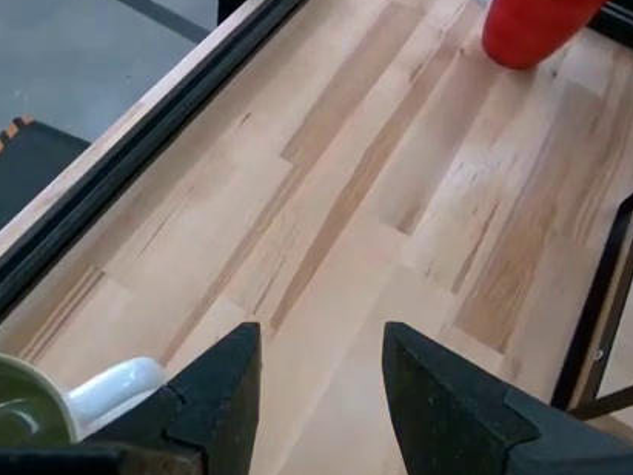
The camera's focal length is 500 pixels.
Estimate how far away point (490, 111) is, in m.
0.428
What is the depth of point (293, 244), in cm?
34.4
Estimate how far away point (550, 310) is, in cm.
34.8
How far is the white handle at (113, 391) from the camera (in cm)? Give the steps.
Actual span ≈ 4.0 cm
Edges: (74, 415), (158, 365)
Apparent span = √((158 − 74)² + (415 − 365)²) = 98 px
Distance from the camera = focal length × actual span / apparent span = 500 × 4.0 / 98 = 20.4 cm
